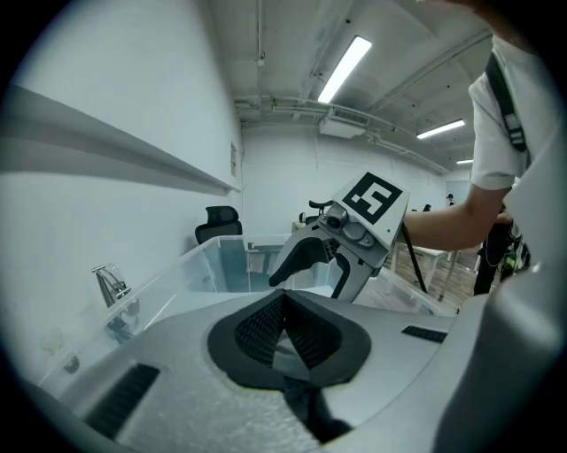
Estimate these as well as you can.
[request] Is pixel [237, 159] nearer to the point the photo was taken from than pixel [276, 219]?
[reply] yes
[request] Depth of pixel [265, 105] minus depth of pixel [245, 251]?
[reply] about 1.52m
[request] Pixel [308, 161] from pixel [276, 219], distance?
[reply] about 1.51m
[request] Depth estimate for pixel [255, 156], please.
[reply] about 2.69m
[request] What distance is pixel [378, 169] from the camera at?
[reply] about 3.04m
